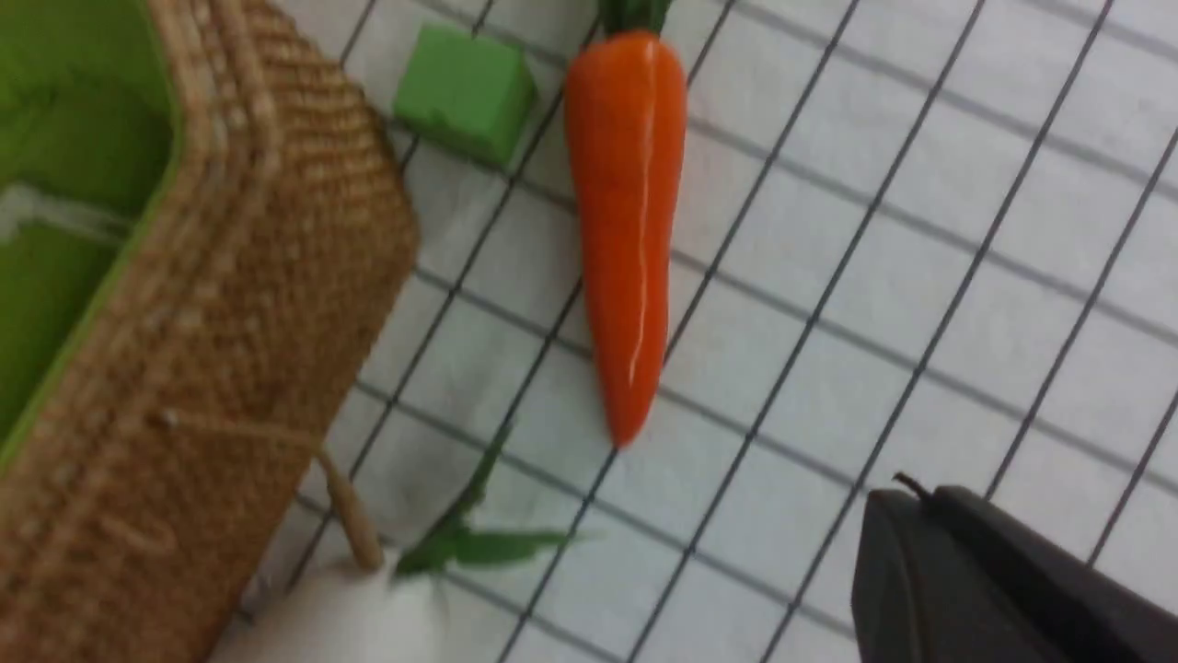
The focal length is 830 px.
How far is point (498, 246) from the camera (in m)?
0.32
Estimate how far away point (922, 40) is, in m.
0.31
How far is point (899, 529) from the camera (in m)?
0.10
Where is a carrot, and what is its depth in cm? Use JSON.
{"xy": [628, 81], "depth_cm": 27.7}
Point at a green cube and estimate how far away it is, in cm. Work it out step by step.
Location: (467, 86)
Edge pixels: (407, 69), (526, 115)
Apparent size = √((526 − 407)² + (115 − 69)²) = 128 px
True size ≈ 4.6 cm
Depth = focal length × true size / apparent size = 830 × 4.6 / 128 = 29.8 cm
